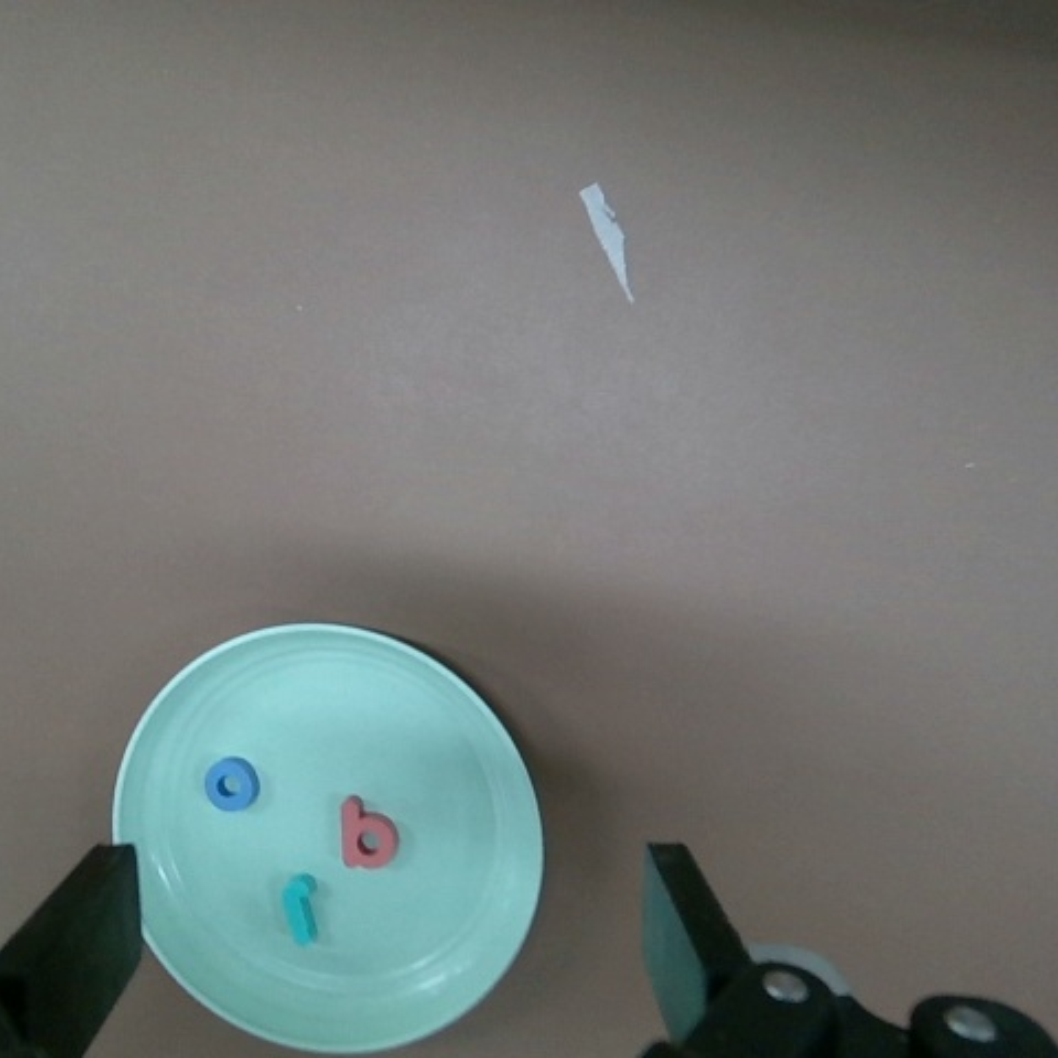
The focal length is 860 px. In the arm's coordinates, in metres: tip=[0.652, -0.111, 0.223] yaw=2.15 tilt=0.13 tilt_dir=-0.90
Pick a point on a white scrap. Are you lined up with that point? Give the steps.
White scrap: at (609, 234)
Going straight down, the gripper lands at: (490, 624)
Offset right in the image ≈ 0.055 m
Offset up in the image ≈ 0.171 m
Image right, in the arm's axes = (cos(yaw), sin(yaw)) = (cos(2.15), sin(2.15)) = (-0.547, 0.837)
Image up, in the arm's axes = (-sin(yaw), cos(yaw)) = (-0.837, -0.547)
Move = offset right × image right + offset up × image up = 0.055 × (-0.547, 0.837) + 0.171 × (-0.837, -0.547) = (-0.173, -0.048) m
Goal = tip + move = (0.652, -0.111) + (-0.173, -0.048) = (0.479, -0.159) m
Distance to move = √((-0.173)² + (-0.048)²) = 0.180 m
Lined up (within 0.02 m)? 0.180 ≥ 0.02, so no
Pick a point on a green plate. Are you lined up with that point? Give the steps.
Green plate: at (395, 704)
Going straight down, the gripper lands at: (490, 624)
Offset right in the image ≈ -0.044 m
Offset up in the image ≈ -0.036 m
Image right, in the arm's axes = (cos(yaw), sin(yaw)) = (cos(2.15), sin(2.15)) = (-0.547, 0.837)
Image up, in the arm's axes = (-sin(yaw), cos(yaw)) = (-0.837, -0.547)
Move = offset right × image right + offset up × image up = -0.044 × (-0.547, 0.837) + (-0.036) × (-0.837, -0.547) = (0.054, -0.017) m
Goal = tip + move = (0.652, -0.111) + (0.054, -0.017) = (0.706, -0.128) m
Distance to move = √(0.054² + (-0.017)²) = 0.057 m
Lined up (within 0.02 m)? 0.057 ≥ 0.02, so no
